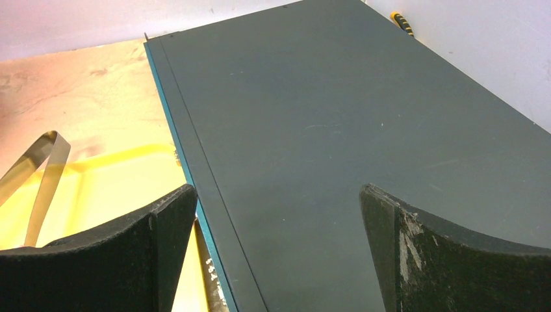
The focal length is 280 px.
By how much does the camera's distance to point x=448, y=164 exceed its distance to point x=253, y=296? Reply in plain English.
In this image, point x=448, y=164 is behind point x=253, y=296 by roughly 2.1 inches.
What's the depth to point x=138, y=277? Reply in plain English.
The range from the camera to point x=138, y=277 is 3.4 inches.
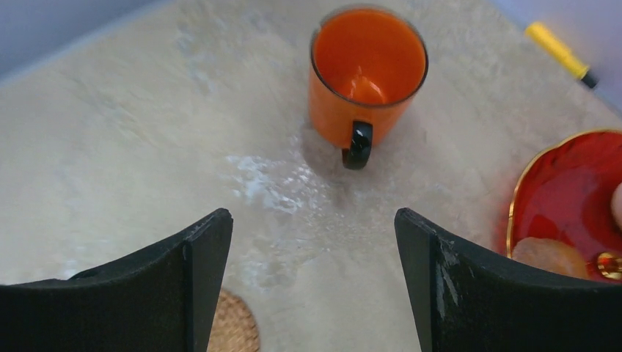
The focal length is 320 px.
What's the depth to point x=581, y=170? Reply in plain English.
The range from the camera to point x=581, y=170 is 11.6 inches.
